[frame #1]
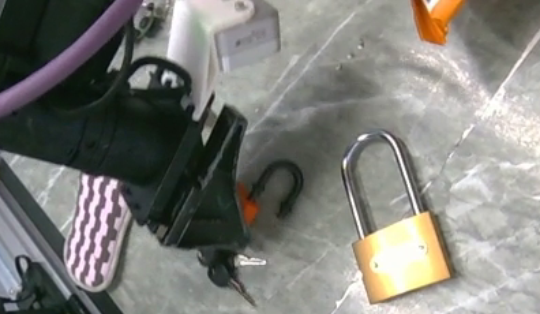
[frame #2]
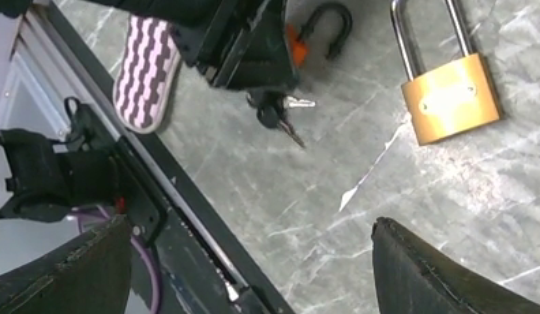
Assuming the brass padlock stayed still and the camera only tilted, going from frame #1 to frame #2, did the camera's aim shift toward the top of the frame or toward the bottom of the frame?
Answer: toward the bottom of the frame
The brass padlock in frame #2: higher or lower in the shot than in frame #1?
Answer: higher
